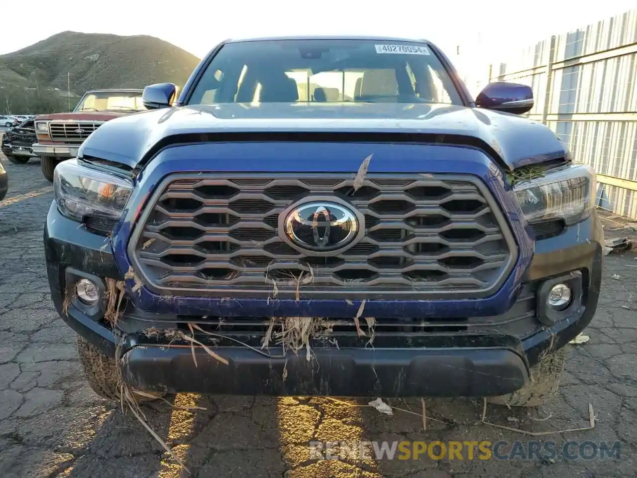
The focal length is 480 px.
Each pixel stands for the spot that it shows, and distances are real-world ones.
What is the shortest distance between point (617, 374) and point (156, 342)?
260 cm

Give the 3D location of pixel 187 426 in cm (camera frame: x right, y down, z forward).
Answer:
(-63, 90, 233)

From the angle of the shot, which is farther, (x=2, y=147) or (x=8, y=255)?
(x=2, y=147)

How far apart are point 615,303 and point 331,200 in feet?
11.0

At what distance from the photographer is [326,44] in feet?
10.9

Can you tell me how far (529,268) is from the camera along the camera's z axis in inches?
68.2

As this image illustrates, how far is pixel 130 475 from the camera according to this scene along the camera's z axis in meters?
2.00

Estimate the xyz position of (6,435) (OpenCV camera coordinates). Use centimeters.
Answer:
(-145, 91, 224)

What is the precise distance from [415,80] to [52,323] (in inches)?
120

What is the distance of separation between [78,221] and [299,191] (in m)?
0.90

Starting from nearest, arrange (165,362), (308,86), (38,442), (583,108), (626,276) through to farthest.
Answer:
(165,362), (38,442), (308,86), (626,276), (583,108)

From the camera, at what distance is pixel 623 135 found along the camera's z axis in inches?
266

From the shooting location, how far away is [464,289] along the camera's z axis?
1.73 m

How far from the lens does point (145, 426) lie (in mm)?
2176

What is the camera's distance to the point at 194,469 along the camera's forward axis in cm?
204

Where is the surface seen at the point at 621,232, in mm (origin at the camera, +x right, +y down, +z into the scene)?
(3822, -85, 6109)

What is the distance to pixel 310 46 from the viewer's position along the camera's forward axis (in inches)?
130

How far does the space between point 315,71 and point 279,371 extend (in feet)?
7.08

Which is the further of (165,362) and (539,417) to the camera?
(539,417)

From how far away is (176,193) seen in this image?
1.69 meters

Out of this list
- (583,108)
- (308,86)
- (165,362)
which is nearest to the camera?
(165,362)

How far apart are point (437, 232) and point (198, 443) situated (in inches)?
56.9

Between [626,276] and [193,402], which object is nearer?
[193,402]
